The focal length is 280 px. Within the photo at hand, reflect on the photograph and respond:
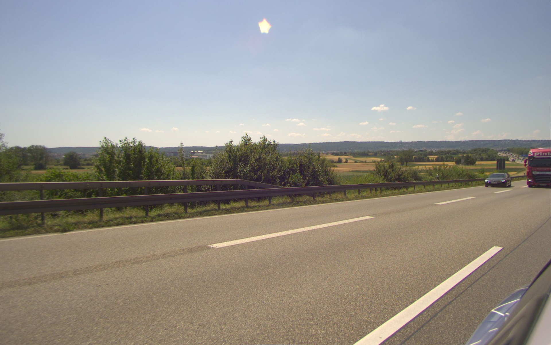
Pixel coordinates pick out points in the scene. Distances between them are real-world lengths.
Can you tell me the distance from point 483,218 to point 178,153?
43.5 feet

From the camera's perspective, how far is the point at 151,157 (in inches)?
500

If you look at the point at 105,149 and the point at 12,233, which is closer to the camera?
the point at 12,233

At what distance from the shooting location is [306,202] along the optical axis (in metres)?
13.2

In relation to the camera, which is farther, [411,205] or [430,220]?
[411,205]

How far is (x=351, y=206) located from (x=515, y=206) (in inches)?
279

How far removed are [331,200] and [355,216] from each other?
15.5ft

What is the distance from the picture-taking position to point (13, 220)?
7.32 m

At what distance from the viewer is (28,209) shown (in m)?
7.07

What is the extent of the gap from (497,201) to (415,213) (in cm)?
716

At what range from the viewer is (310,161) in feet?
62.8

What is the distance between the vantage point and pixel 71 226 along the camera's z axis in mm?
7223

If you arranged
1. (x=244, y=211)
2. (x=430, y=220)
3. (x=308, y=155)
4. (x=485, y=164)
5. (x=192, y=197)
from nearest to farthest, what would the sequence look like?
1. (x=430, y=220)
2. (x=192, y=197)
3. (x=244, y=211)
4. (x=308, y=155)
5. (x=485, y=164)

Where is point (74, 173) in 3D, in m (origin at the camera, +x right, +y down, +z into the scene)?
(-8.03, 0.18, 11.61)

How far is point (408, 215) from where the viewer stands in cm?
985

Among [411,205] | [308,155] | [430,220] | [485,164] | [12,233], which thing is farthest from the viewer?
[485,164]

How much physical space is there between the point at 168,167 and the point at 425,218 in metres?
10.8

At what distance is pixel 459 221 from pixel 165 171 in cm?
1130

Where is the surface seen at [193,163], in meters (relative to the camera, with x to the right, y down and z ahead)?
(-3.69, -0.25, 13.44)

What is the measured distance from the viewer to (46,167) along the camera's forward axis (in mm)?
11407

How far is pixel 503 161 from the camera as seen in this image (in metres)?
51.8

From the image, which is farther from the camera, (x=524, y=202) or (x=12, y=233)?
(x=524, y=202)

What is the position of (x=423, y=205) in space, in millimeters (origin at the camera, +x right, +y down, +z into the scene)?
(6760, 1536, 12678)
